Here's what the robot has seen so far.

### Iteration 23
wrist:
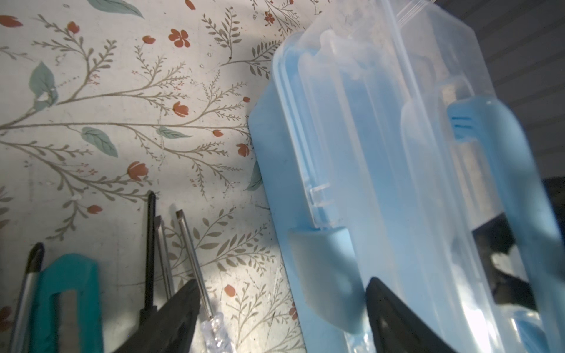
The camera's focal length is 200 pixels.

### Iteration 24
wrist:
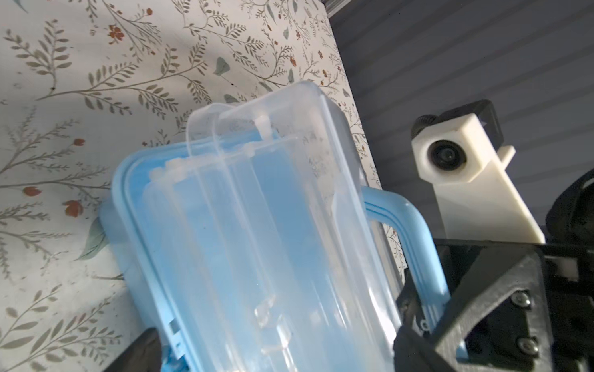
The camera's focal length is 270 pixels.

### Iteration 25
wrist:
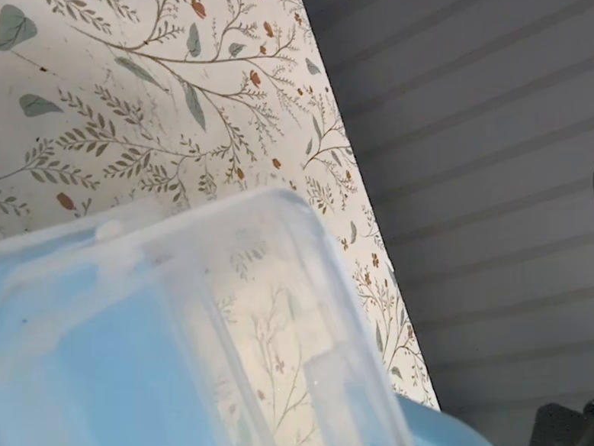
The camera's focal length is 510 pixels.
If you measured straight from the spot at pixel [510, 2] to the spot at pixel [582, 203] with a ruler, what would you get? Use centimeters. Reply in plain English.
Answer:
roughly 22.5 cm
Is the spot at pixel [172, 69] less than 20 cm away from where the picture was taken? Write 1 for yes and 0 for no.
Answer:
0
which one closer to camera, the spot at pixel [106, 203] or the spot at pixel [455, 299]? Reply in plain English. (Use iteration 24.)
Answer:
The spot at pixel [455, 299] is nearer.
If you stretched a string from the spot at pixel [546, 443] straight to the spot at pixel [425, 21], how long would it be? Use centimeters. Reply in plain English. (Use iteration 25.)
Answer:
It's about 52.5 cm.
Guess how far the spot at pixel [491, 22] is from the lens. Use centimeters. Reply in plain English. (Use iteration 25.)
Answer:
56.9 cm from the camera.
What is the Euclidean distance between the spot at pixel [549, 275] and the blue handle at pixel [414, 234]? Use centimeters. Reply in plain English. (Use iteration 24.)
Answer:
Best guess: 8.3 cm.
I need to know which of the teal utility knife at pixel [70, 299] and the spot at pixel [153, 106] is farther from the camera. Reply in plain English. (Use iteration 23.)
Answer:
The spot at pixel [153, 106], it's more distant.
